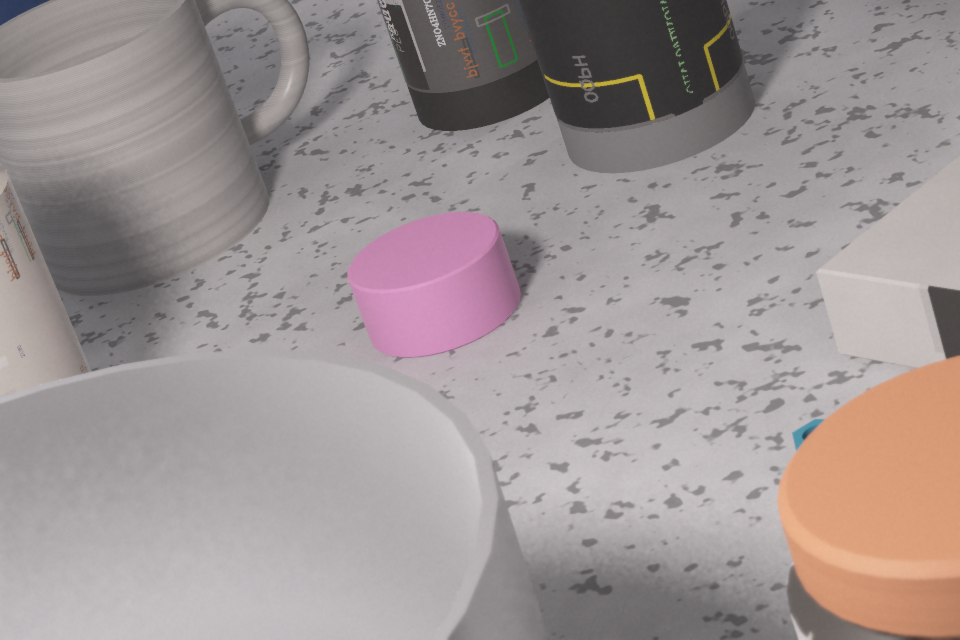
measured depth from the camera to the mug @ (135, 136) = 89.3 centimeters
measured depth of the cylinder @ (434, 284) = 79.2 centimeters
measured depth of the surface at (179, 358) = 57.3 centimeters
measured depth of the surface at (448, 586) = 56.0 centimeters
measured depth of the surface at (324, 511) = 57.6 centimeters
